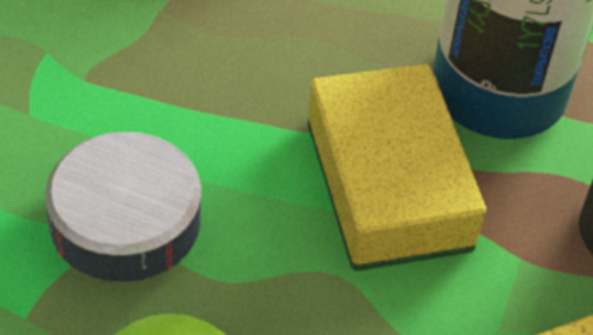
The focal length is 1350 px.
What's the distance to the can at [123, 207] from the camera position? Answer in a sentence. Along the camera's viewing axis, the can at [123, 207] is 28.8 inches out.
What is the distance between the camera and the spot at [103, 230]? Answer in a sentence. From the lens, the spot at [103, 230] is about 28.4 inches away.
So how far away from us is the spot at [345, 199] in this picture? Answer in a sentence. The range from the camera to the spot at [345, 199] is 29.3 inches.
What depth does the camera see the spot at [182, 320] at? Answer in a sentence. The estimated depth of the spot at [182, 320] from the camera is 25.7 inches.
